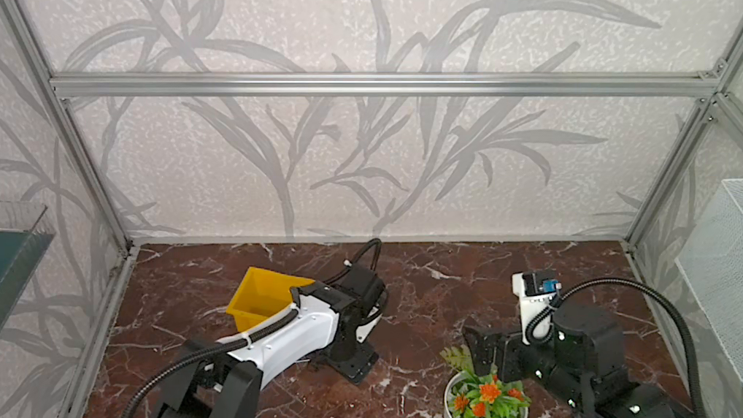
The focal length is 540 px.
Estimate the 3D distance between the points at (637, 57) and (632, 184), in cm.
30.1
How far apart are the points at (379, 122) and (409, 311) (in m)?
0.383
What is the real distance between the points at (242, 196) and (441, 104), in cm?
46.7
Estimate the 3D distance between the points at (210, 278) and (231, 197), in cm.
18.5
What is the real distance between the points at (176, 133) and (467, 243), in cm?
66.7
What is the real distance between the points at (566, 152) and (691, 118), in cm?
22.7
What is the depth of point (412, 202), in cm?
120.9
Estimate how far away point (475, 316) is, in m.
1.104
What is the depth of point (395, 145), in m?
1.096
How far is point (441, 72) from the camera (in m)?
0.975
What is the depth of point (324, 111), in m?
1.033
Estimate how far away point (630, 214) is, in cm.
122.6
